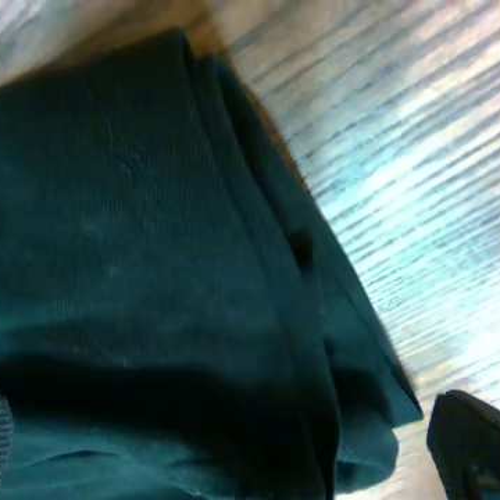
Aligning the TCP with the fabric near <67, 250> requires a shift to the left.
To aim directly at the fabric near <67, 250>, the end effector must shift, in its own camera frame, up.
